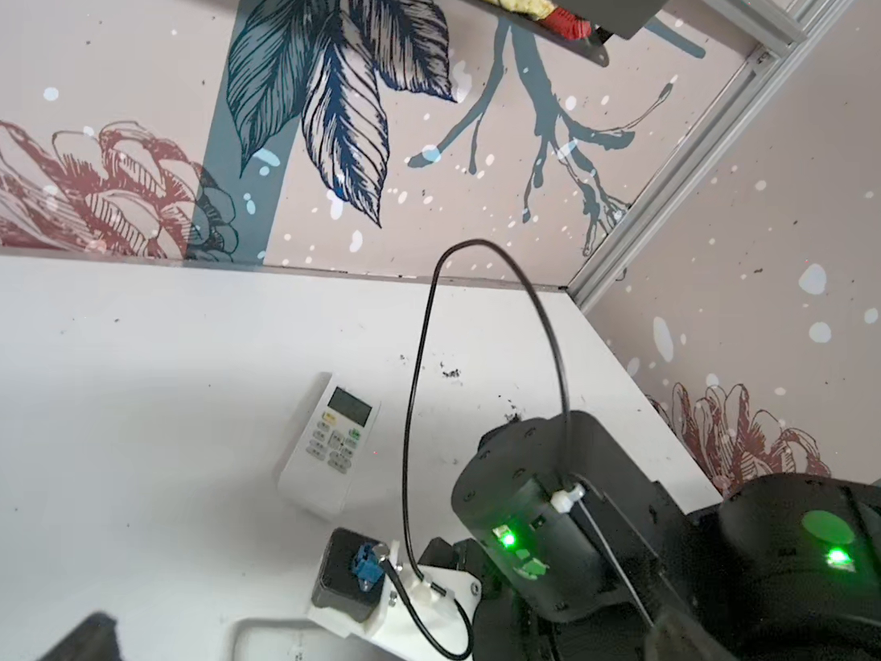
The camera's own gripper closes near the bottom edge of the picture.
[request] How far apart are the jaw tips and the white remote at pixel (316, 472)?
A. 131.3 centimeters B. 254.7 centimeters C. 34.9 centimeters D. 67.7 centimeters
[reply] C
